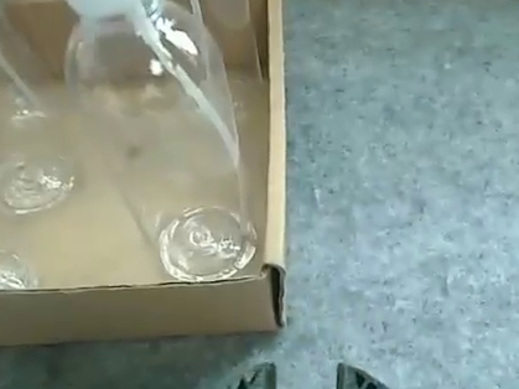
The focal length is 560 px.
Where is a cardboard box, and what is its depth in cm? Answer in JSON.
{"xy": [136, 304], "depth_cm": 17.8}
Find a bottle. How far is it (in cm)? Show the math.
Location: (183, 117)
Opposite edges: (110, 141), (226, 86)
Size in the image = √((226 − 110)² + (141 − 86)²) = 128 px
True size ≈ 5.9 cm
Depth = focal length × true size / size in the image = 560 × 5.9 / 128 = 25.8 cm
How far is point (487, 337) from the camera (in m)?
0.20
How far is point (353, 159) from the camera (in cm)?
24.4
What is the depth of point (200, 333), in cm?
19.7
